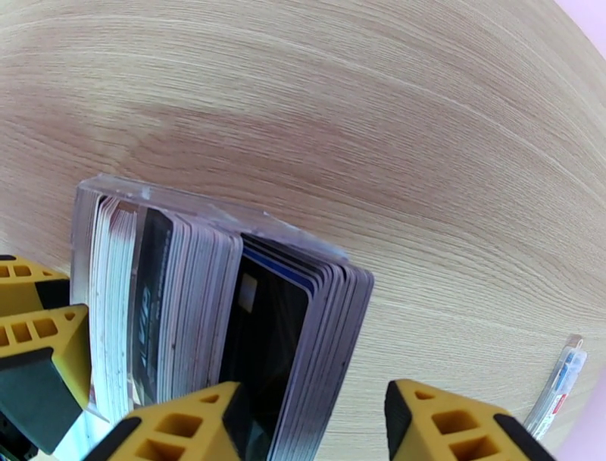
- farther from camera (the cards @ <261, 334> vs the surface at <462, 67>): The surface at <462, 67>.
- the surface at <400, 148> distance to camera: 15.7 cm.
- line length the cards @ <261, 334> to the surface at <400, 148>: 11.8 cm.
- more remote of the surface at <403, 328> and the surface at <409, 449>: The surface at <403, 328>.
